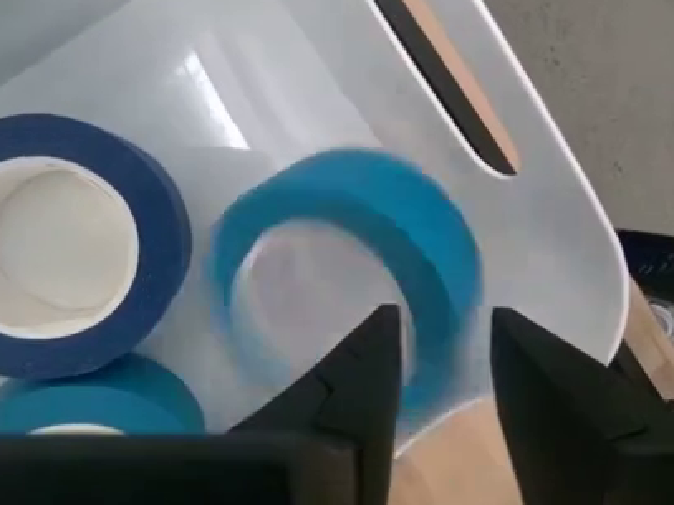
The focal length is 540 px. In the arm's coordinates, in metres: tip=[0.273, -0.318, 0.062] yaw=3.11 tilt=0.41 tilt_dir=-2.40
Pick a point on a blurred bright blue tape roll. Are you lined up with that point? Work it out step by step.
Blurred bright blue tape roll: pixel (346, 274)
Spot straight below the gripper: (390, 291)
Error right in the image: about -0.012 m
Error up in the image: about 0.005 m
Image right, in the arm's axes = (cos(yaw), sin(yaw)) = (cos(3.11), sin(3.11)) = (-1.000, 0.032)
Image up, in the arm's axes = (-sin(yaw), cos(yaw)) = (-0.032, -1.000)
Move = error right * image right + error up * image up = -0.012 * (-1.000, 0.032) + 0.005 * (-0.032, -1.000) = (0.012, -0.005) m
New position = tip + move = (0.273, -0.318) + (0.012, -0.005) = (0.285, -0.323) m
Length of the move = sqrt(0.012^2 + (-0.005)^2) = 0.013 m
Lined up (within 0.02 m)? 0.013 < 0.02, so yes
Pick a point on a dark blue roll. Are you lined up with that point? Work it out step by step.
Dark blue roll: pixel (32, 242)
Spot straight below the gripper: (390, 291)
Error right in the image: about -0.094 m
Error up in the image: about 0.013 m
Image right, in the arm's axes = (cos(yaw), sin(yaw)) = (cos(3.11), sin(3.11)) = (-1.000, 0.032)
Image up, in the arm's axes = (-sin(yaw), cos(yaw)) = (-0.032, -1.000)
Move = error right * image right + error up * image up = -0.094 * (-1.000, 0.032) + 0.013 * (-0.032, -1.000) = (0.094, -0.016) m
New position = tip + move = (0.273, -0.318) + (0.094, -0.016) = (0.367, -0.334) m
Length of the move = sqrt(0.094^2 + (-0.016)^2) = 0.095 m
Lined up (within 0.02 m)? 0.095 >= 0.02, so no
